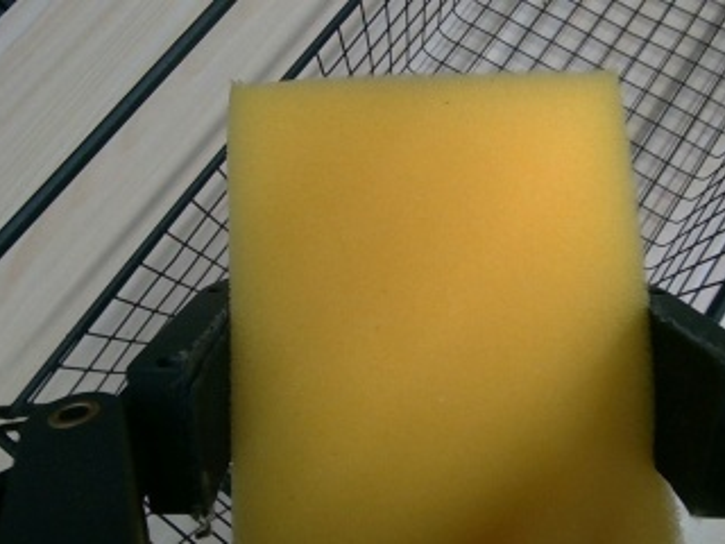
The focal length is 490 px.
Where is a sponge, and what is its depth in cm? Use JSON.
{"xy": [427, 307], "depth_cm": 7.6}
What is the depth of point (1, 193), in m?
0.24
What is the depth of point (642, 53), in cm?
23.7
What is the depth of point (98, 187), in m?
0.23
